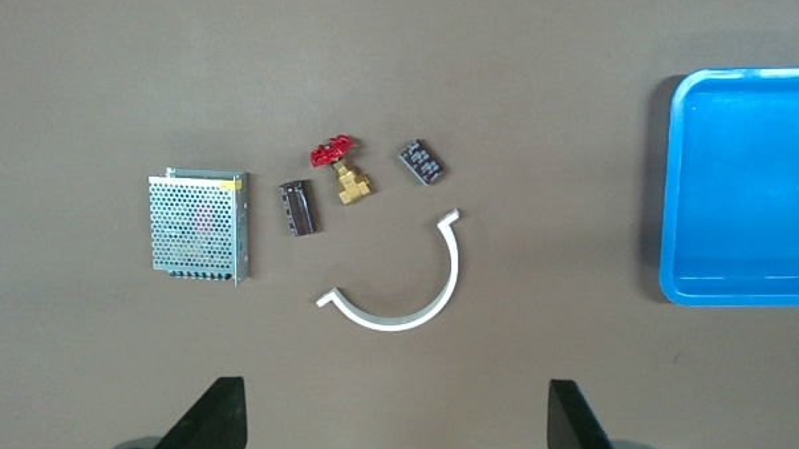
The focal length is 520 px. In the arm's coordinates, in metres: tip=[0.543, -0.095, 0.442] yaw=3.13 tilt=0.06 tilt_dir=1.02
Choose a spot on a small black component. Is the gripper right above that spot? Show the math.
Small black component: at (417, 157)
Spot straight below the gripper: (432, 212)
Offset right in the image ≈ -0.015 m
Offset up in the image ≈ 0.066 m
Image right, in the arm's axes = (cos(yaw), sin(yaw)) = (cos(3.13), sin(3.13)) = (-1.000, 0.012)
Image up, in the arm's axes = (-sin(yaw), cos(yaw)) = (-0.012, -1.000)
Move = offset right · image right + offset up · image up = -0.015 · (-1.000, 0.012) + 0.066 · (-0.012, -1.000) = (0.014, -0.066) m
Target = tip + move = (0.543, -0.095) + (0.014, -0.066) = (0.557, -0.161) m
Length of the move = √(0.014² + (-0.066)²) = 0.067 m
Lined up (within 0.02 m)? 0.067 ≥ 0.02, so no
